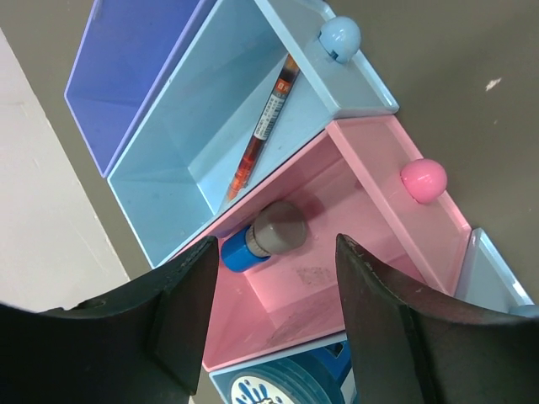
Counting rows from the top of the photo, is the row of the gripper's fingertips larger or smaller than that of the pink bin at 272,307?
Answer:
Smaller.
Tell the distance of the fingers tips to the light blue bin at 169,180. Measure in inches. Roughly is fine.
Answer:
6 inches.
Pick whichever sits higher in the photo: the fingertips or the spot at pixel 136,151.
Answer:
The spot at pixel 136,151.
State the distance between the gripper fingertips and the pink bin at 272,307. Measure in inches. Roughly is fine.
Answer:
5 inches.
